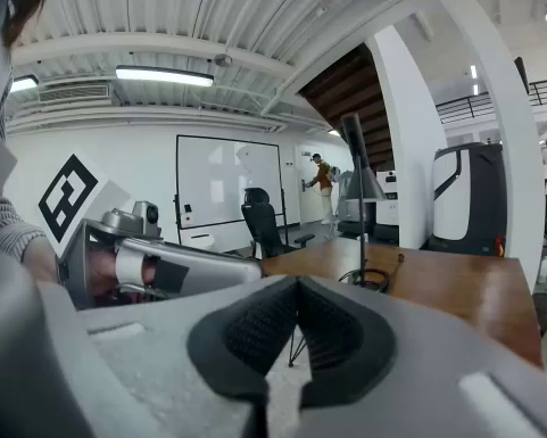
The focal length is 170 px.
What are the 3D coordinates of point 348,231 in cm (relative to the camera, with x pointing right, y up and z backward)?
(121.0, -22.9, -264.5)

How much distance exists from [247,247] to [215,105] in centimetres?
291.5

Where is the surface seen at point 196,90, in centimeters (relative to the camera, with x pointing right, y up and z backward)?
(-139.8, 210.2, -235.9)

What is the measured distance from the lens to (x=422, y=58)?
2167 millimetres

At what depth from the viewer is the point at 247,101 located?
2.873 m

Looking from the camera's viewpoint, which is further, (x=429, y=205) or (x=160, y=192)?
(x=160, y=192)

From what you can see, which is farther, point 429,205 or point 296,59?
point 296,59

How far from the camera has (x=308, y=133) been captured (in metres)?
4.109

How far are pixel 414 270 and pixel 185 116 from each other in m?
3.514

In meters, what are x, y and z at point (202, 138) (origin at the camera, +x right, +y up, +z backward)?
(-0.764, 0.820, -1.649)

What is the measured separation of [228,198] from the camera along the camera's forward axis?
1855 millimetres

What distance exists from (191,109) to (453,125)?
23.259ft

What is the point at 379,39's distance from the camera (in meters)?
0.993

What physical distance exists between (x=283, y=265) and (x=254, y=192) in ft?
2.881

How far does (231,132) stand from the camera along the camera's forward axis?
3269 millimetres

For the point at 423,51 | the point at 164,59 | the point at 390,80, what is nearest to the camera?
the point at 390,80

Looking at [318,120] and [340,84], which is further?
[318,120]

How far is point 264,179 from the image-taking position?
2090 mm

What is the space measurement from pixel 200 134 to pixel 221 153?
1.715m

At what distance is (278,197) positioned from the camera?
7.306 feet

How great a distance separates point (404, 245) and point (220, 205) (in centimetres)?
184.7

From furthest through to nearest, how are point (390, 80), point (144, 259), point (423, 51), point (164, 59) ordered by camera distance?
point (423, 51) > point (164, 59) > point (390, 80) > point (144, 259)

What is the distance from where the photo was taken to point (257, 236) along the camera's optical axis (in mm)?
1823
